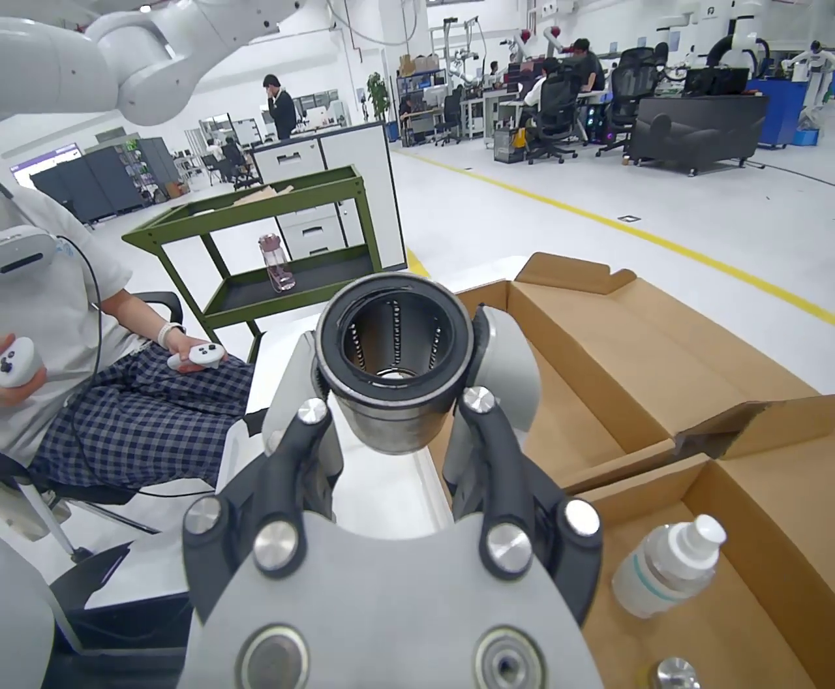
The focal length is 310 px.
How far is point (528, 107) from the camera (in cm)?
376.9
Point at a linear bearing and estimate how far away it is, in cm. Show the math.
Position in the image: (385, 419)
Edge pixels: (334, 393), (470, 321)
Apparent span = sqrt((470 - 334)**2 + (393 - 321)**2) = 154 px
Real span ~ 5.2 cm
Depth = focal length * real span / apparent span = 310 * 5.2 / 154 = 10.5 cm
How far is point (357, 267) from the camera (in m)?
1.233
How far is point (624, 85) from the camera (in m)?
3.241
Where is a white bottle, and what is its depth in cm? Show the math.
Position in the image: (666, 564)
Edge pixels: (651, 530), (688, 599)
Apparent span = sqrt((688 - 651)**2 + (599 - 530)**2) = 78 px
Real span ~ 4.0 cm
Depth = focal length * real span / apparent span = 310 * 4.0 / 78 = 15.9 cm
